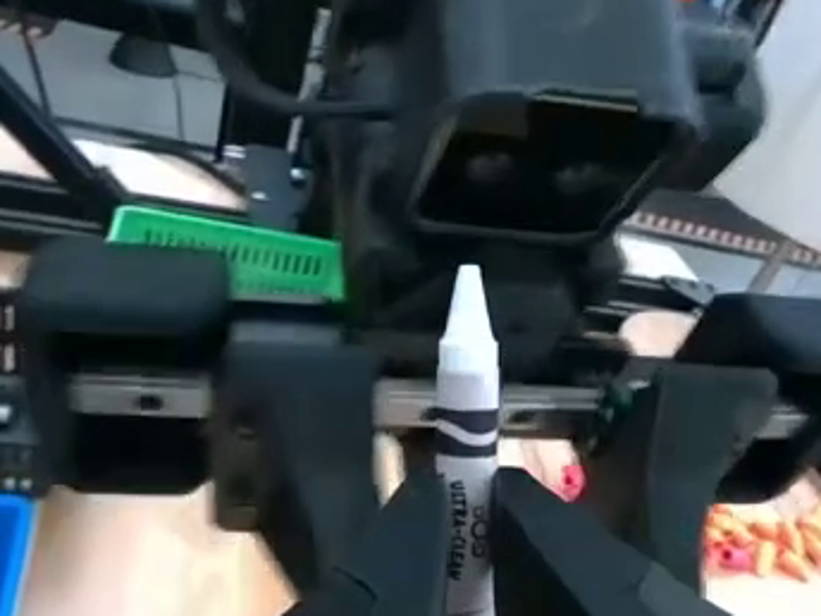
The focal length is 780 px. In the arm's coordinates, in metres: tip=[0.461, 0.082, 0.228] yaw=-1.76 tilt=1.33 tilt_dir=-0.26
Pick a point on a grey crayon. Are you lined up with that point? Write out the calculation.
Grey crayon: pixel (466, 445)
Going straight down, the gripper lands at: (480, 496)
Error right in the image ≈ -0.006 m
Error up in the image ≈ -0.001 m
Image right, in the arm's axes = (cos(yaw), sin(yaw)) = (cos(-1.76), sin(-1.76)) = (-0.188, -0.982)
Image up, in the arm's axes = (-sin(yaw), cos(yaw)) = (0.982, -0.188)
Move = error right * image right + error up * image up = -0.006 * (-0.188, -0.982) + (-0.001) * (0.982, -0.188) = (0.000, 0.006) m
New position = tip + move = (0.461, 0.082) + (0.000, 0.006) = (0.461, 0.088) m
Distance to move = sqrt(0.000^2 + 0.006^2) = 0.006 m
Lined up (within 0.02 m)? 0.006 < 0.02, so yes
